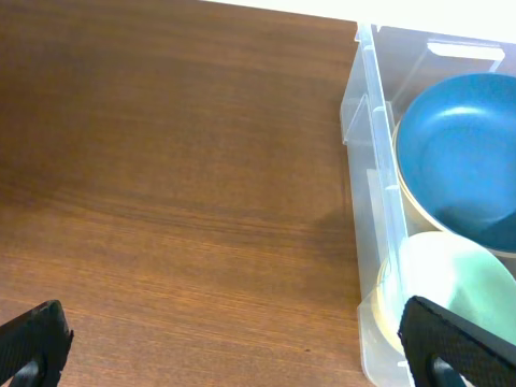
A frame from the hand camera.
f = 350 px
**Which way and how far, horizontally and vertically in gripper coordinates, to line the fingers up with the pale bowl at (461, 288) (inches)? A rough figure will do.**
Go 8 in to the right and 6 in down.

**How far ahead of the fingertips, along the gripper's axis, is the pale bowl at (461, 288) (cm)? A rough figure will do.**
Looks like 19 cm.

